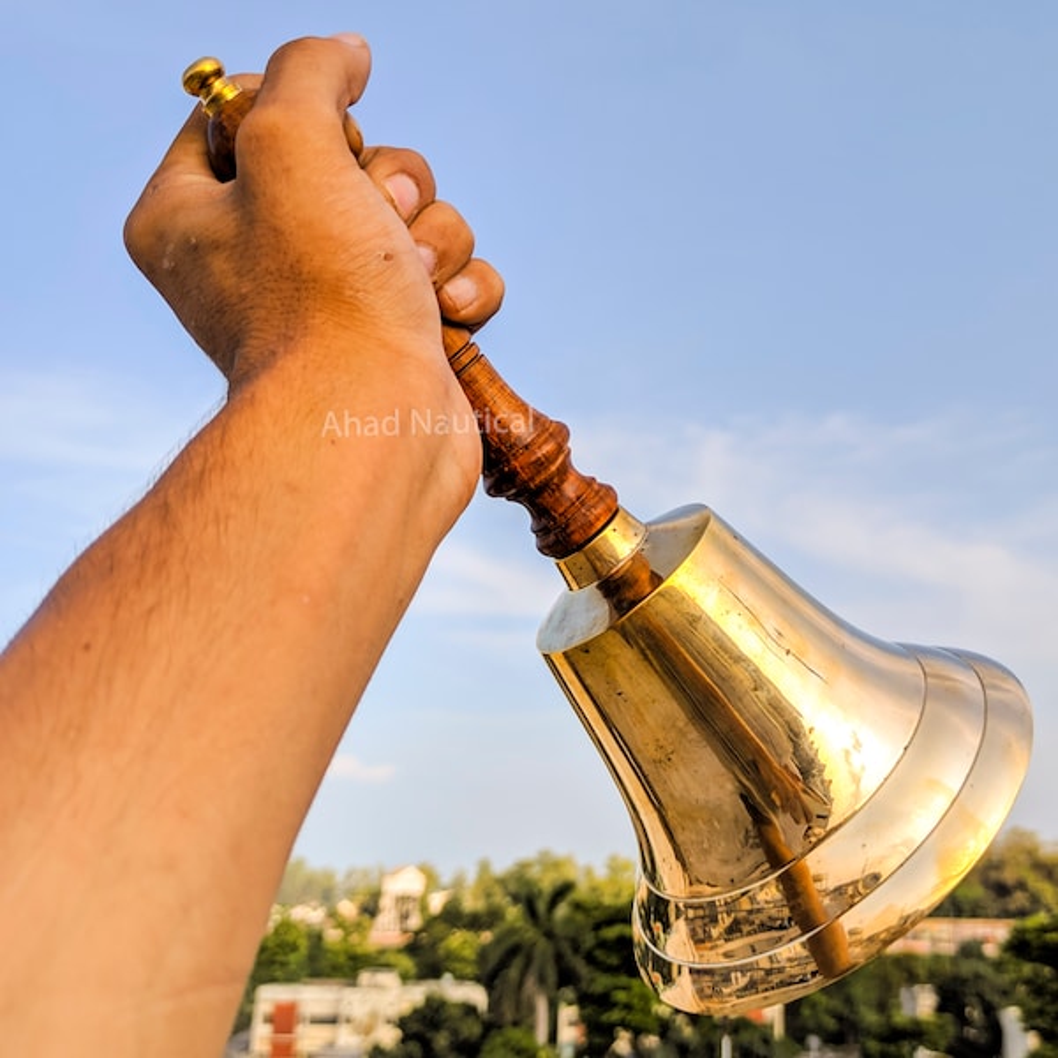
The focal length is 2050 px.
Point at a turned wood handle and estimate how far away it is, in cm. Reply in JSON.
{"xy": [491, 399], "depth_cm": 51.1}
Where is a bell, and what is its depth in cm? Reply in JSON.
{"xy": [741, 715], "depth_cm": 51.4}
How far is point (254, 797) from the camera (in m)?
0.36
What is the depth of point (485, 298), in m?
0.52
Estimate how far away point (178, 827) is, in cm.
34.7
